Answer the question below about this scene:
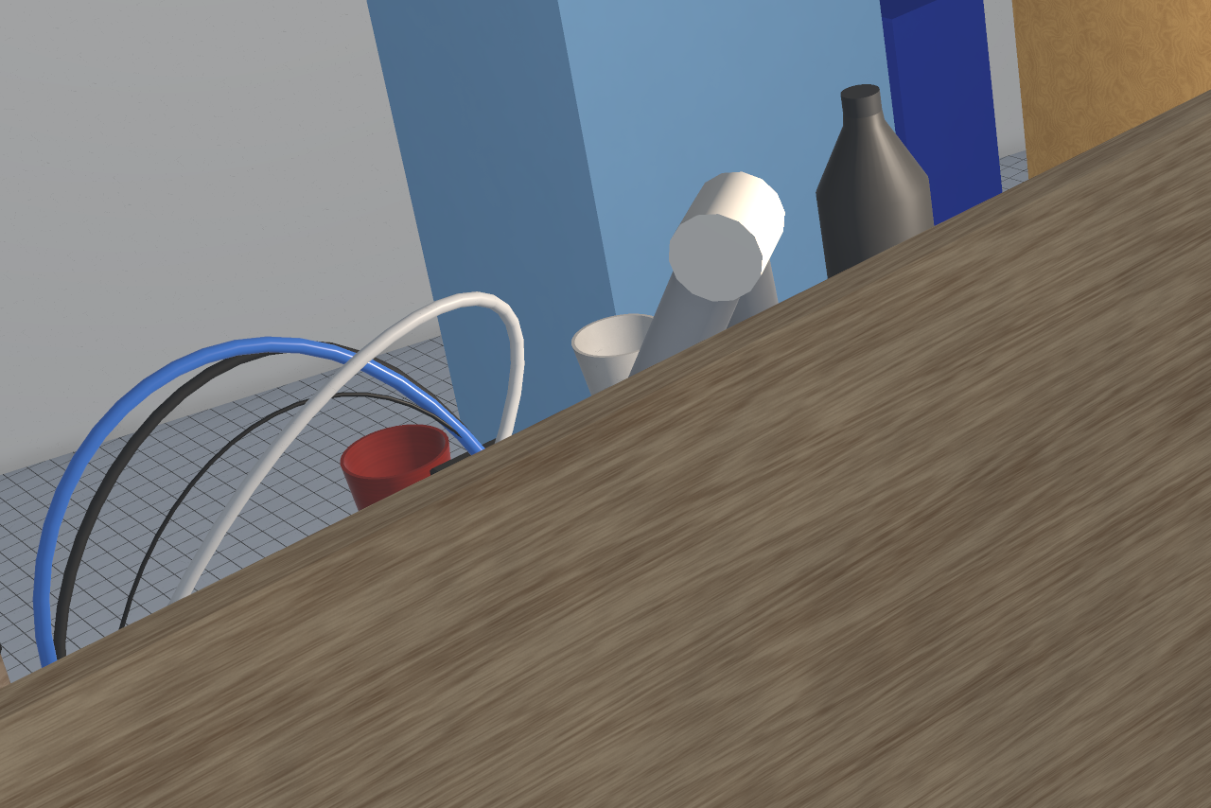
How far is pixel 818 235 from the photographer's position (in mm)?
3285

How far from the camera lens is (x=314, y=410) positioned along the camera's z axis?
1610 millimetres

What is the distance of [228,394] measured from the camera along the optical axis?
4304 millimetres

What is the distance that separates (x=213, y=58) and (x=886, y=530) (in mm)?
3160

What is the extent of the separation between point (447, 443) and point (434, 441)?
3.3 cm

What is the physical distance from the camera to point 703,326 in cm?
154.4

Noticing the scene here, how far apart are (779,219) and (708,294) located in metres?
0.072

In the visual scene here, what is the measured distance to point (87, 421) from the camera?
4.225 metres

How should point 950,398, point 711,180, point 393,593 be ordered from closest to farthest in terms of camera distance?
point 393,593
point 950,398
point 711,180

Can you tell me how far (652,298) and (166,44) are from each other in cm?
129.7

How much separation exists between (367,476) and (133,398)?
317 millimetres

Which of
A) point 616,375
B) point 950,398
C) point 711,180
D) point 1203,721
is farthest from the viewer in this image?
point 616,375

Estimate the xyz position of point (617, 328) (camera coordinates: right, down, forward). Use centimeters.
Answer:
(1.0, -6.6, 206.0)

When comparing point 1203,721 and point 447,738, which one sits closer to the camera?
point 447,738

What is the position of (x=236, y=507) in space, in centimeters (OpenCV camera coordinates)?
(-25.2, 7.1, 159.0)

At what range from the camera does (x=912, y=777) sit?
3.726 feet

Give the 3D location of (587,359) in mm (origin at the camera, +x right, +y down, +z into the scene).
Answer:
(-15, -38, 1999)

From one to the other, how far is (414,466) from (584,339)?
0.251 meters

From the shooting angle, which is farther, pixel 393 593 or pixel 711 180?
pixel 711 180

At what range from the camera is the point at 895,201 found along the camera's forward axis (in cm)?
177.5

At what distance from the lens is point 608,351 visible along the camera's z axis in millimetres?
2063

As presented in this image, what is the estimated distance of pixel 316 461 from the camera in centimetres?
403.9

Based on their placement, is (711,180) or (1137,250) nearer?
(1137,250)
